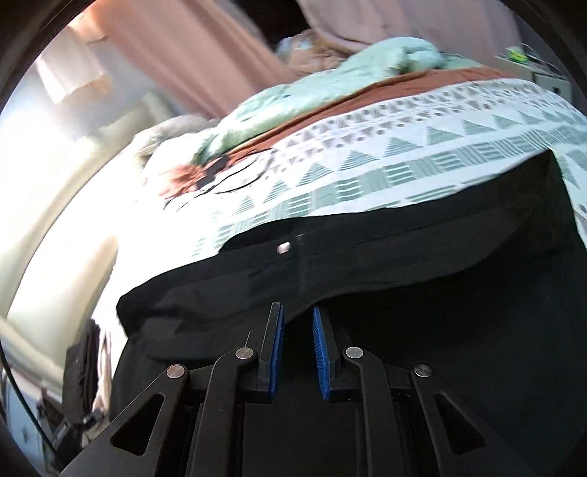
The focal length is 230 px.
**Question:** Compute the norm of the vector from the surface at (x=168, y=388) to the black trousers @ (x=440, y=294).
**Answer:** 180mm.

**Question:** Would you say the surface at (x=390, y=371) is behind the black trousers @ (x=440, y=294), depth-wise, from the camera's view? Answer yes or no.
**Answer:** No.

**Question:** Let me know the depth of the surface at (x=168, y=388).
**Answer:** 53mm.

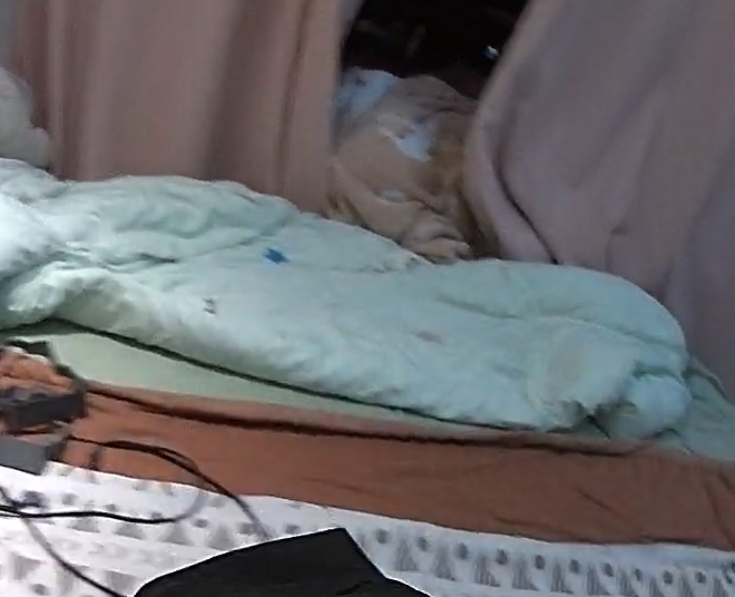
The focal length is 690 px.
**Question:** Compute the norm of the vector from the rumpled pale-green duvet @ (x=355, y=317) to the surface at (x=300, y=531).
**Answer:** 475mm.

**Question:** Would you say the rumpled pale-green duvet @ (x=355, y=317) is behind the surface at (x=441, y=596), depth-wise, from the camera's view? Answer yes or no.
**Answer:** Yes.

**Question:** Let me know the depth of the surface at (x=173, y=58).
**Answer:** 1309mm.

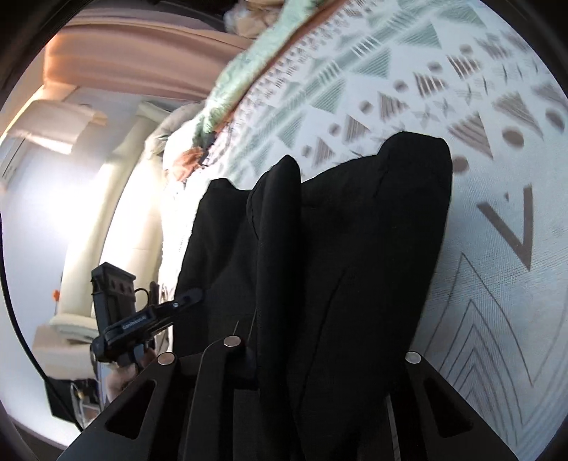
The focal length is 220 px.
**Question:** Compute the norm of the vector from the surface at (x=112, y=152) to the surface at (x=218, y=150).
**Answer:** 1186mm.

**Question:** Would you say the surface at (x=305, y=156) is behind the surface at (x=112, y=152), depth-wise, from the camera's view? Answer yes or no.
**Answer:** No.

**Question:** Let me know the depth of the surface at (x=388, y=122).
**Answer:** 152mm.

